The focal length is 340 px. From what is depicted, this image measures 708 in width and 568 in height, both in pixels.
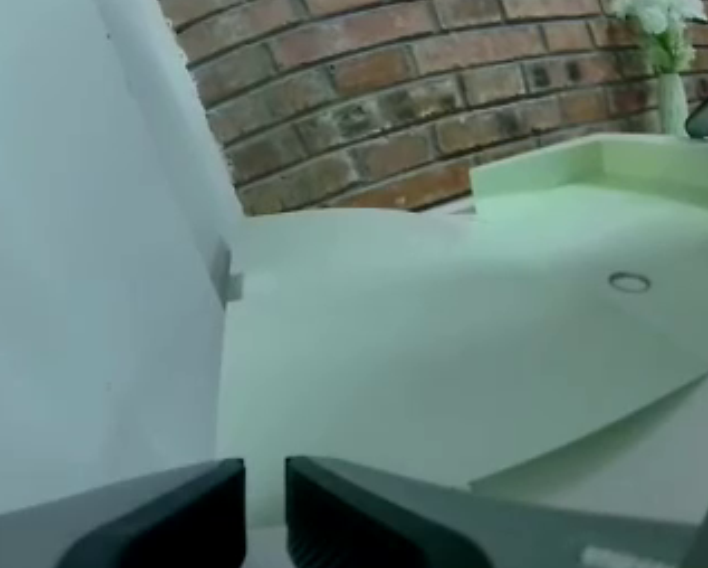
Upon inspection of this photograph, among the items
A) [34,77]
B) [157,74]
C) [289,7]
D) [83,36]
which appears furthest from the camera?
[289,7]

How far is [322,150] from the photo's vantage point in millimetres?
443

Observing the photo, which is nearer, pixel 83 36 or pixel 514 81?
pixel 83 36

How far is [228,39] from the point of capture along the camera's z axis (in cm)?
36.4

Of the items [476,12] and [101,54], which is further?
[476,12]

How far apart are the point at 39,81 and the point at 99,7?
5.01 inches

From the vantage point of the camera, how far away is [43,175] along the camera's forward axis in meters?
0.126

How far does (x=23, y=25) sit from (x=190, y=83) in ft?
0.884

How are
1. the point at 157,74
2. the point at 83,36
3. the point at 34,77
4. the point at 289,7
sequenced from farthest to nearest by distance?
the point at 289,7 > the point at 157,74 > the point at 83,36 > the point at 34,77

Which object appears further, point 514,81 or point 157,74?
point 514,81

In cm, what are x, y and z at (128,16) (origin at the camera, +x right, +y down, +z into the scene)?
(-20.0, -27.0, 23.1)

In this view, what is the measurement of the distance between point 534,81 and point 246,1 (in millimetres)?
438

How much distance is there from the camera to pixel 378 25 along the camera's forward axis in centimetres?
40.9

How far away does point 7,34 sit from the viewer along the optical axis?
0.334 ft

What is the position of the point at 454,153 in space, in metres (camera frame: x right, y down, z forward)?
(0.151, -0.188, 0.490)

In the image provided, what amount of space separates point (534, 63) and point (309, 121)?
14.71 inches

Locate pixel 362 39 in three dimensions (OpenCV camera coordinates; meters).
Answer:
(0.028, -0.327, 0.410)

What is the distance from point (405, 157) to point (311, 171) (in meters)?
0.134

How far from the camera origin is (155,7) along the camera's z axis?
30.8cm

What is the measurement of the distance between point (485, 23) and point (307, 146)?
1.091ft

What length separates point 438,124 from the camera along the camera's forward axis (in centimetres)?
47.1

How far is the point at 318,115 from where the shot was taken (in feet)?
1.400

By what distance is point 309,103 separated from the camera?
1.374 ft
